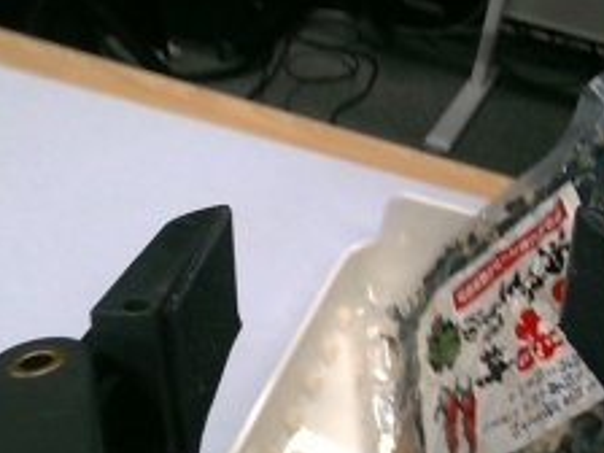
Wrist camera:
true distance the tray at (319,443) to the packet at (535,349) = 14.3 cm.
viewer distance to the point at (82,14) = 162.9 cm.
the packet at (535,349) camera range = 23.4 cm.
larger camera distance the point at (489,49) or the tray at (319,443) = The point at (489,49).
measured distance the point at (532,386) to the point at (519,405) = 1.1 cm.
